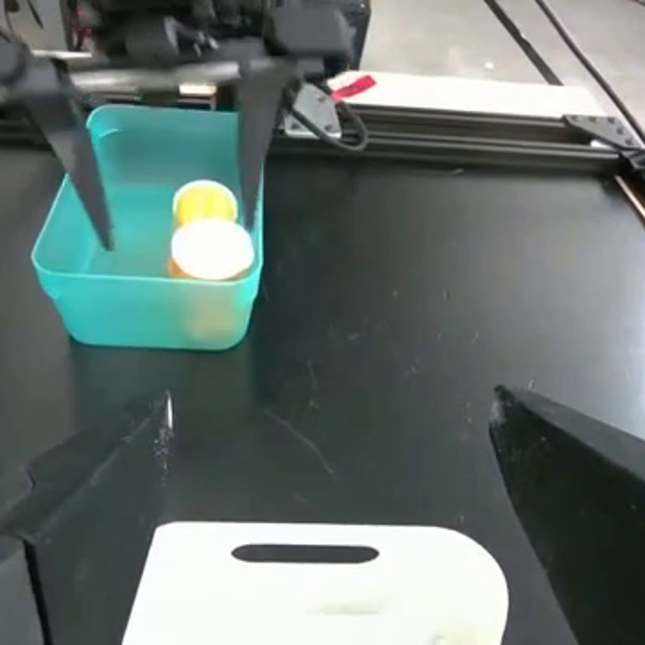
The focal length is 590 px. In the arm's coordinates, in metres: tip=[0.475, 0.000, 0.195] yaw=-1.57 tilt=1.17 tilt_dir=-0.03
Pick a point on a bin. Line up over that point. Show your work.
Bin: pixel (128, 310)
Going straight down, the gripper lands: below the image
Offset right in the image ≈ -0.091 m
Offset up in the image ≈ 0.175 m
Image right, in the arm's axes = (cos(yaw), sin(yaw)) = (cos(-1.57), sin(-1.57)) = (0.001, -1.000)
Image up, in the arm's axes = (-sin(yaw), cos(yaw)) = (1.000, 0.001)
Move = offset right × image right + offset up × image up = -0.091 × (0.001, -1.000) + 0.175 × (1.000, 0.001) = (0.175, 0.091) m
New position = tip + move = (0.475, 0.000) + (0.175, 0.091) = (0.650, 0.091) m
Length of the move = √(0.175² + 0.091²) = 0.197 m
Lined up already (within 0.02 m)? 0.197 ≥ 0.02, so no
